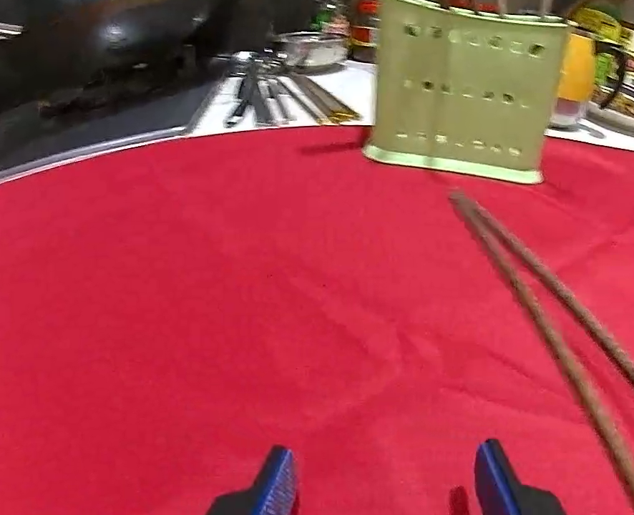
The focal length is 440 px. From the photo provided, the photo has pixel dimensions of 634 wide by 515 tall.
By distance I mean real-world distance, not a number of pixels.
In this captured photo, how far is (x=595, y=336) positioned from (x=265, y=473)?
0.169m

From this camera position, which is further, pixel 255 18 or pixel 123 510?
pixel 255 18

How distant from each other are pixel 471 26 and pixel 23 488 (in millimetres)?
353

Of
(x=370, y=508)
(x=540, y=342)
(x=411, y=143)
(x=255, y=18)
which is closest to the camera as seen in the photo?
(x=370, y=508)

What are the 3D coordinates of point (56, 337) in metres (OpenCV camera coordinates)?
(-0.135, 0.033, 0.196)

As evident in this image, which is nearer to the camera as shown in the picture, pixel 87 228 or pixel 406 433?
pixel 406 433

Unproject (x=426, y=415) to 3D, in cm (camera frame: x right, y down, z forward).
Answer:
(4.0, 5.9, 15.3)

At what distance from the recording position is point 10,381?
17.4 cm

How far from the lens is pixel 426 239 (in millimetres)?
248

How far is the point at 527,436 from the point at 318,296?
11.4cm

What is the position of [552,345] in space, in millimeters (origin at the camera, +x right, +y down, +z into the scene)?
(106, 37, 177)

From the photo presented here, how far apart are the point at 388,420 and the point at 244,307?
88mm

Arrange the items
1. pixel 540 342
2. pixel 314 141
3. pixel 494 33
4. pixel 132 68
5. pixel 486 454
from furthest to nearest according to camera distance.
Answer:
pixel 132 68
pixel 314 141
pixel 494 33
pixel 540 342
pixel 486 454

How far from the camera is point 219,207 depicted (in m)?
0.285

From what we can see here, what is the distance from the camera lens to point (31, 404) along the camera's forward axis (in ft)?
0.535

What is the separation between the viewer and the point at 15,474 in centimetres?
13.4

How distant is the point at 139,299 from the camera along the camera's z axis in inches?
8.45

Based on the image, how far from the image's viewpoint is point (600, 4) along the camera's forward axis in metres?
0.629

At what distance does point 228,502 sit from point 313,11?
30.33 inches

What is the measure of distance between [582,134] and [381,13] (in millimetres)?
327

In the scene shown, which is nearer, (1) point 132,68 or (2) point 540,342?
(2) point 540,342

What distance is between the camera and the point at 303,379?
0.558 feet

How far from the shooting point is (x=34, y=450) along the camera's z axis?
0.144 meters
